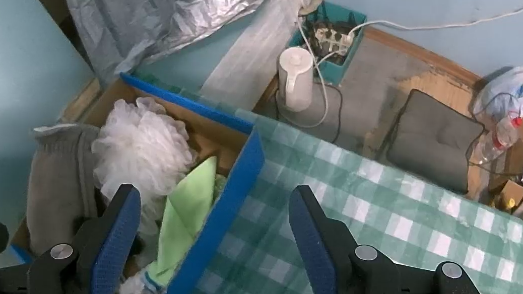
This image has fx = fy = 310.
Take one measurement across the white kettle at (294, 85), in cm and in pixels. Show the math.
Real span ≈ 25.2 cm
Opposite edges: (293, 112), (296, 46)
Span in pixels = √((296 − 293)² + (112 − 46)²) = 66 px
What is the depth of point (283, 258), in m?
0.36
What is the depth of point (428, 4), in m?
0.97
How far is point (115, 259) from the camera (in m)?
0.09
